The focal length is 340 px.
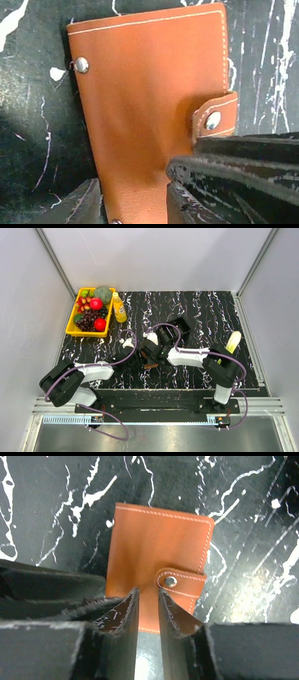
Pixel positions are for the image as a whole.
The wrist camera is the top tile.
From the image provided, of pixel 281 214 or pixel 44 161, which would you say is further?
pixel 44 161

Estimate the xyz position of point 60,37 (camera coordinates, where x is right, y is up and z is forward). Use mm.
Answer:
(-36, 30, 137)

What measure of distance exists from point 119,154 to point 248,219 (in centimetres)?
5.9

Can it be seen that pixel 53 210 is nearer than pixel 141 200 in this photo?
Yes

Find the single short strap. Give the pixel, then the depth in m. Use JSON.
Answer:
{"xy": [215, 116], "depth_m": 0.161}

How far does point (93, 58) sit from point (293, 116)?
16.4 centimetres

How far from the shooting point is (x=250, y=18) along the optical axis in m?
0.203

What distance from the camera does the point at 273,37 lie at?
217 mm

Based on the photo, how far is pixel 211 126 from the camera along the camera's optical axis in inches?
6.32

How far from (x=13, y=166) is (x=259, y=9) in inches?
6.45

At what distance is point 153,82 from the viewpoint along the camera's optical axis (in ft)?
0.479

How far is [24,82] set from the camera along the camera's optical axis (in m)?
0.129

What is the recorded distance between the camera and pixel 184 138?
0.158 metres

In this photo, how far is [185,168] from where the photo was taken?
0.135 m

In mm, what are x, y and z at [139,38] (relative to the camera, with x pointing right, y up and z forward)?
(-4, 30, 141)

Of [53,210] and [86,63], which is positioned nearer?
[53,210]

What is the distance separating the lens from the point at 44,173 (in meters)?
0.137

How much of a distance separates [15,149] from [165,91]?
67mm
